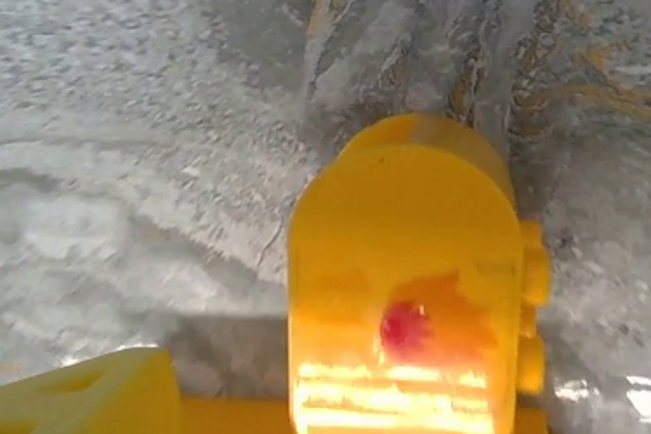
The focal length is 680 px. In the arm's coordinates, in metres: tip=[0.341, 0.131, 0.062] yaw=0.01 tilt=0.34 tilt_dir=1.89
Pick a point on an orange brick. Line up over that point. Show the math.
Orange brick: pixel (410, 306)
Going straight down, the gripper lands at: (431, 326)
Offset right in the picture ≈ -0.003 m
Offset up in the picture ≈ 0.003 m
Picture right, in the arm's axes = (cos(yaw), sin(yaw)) = (cos(0.01), sin(0.01)) = (1.000, 0.010)
Picture up, in the arm's axes = (-sin(yaw), cos(yaw)) = (-0.010, 1.000)
Move = offset right × picture right + offset up × picture up = -0.003 × (1.000, 0.010) + 0.003 × (-0.010, 1.000) = (-0.003, 0.003) m
New position = tip + move = (0.341, 0.131) + (-0.003, 0.003) = (0.338, 0.134) m
Distance to move = √((-0.003)² + 0.003²) = 0.004 m
Already lined up (within 0.02 m)? 0.004 < 0.02, so yes
